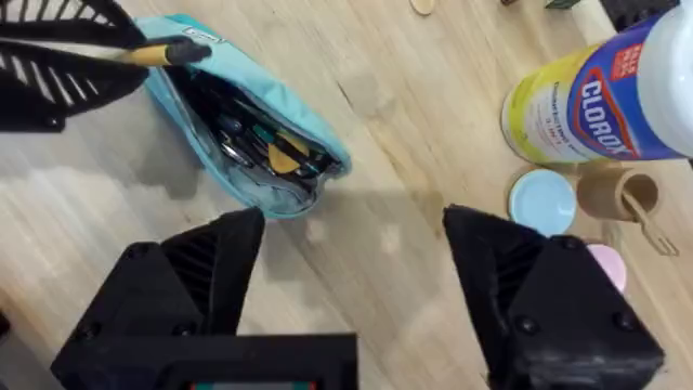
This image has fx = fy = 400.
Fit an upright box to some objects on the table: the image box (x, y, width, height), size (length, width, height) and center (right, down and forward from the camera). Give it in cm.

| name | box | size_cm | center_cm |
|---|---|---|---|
| brown cup | [577, 168, 82, 54] | [6.1, 5.5, 5.8] | [30.0, -0.1, 43.9] |

